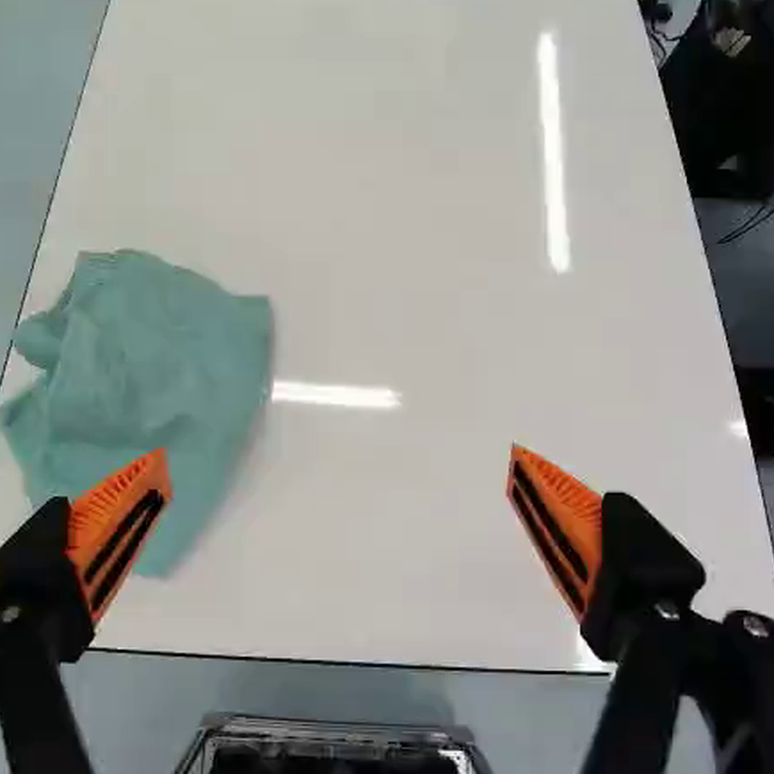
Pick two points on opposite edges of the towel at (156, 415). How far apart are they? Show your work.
Real size ≈ 17.0 cm
Edge pixels: (24, 359), (240, 451)
Size in pixels = √((240 - 24)² + (451 - 359)²) = 235 px
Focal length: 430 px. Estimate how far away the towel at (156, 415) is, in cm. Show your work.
Distance from the camera = focal length · real size / size in pixels = 430 · 17.0 / 235 = 31.1 cm
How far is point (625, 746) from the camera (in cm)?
7.7
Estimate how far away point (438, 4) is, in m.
0.468
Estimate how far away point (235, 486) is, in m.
0.311
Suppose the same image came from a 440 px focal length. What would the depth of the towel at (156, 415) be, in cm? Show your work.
Distance from the camera = focal length · real size / size in pixels = 440 · 17.0 / 235 = 31.8 cm
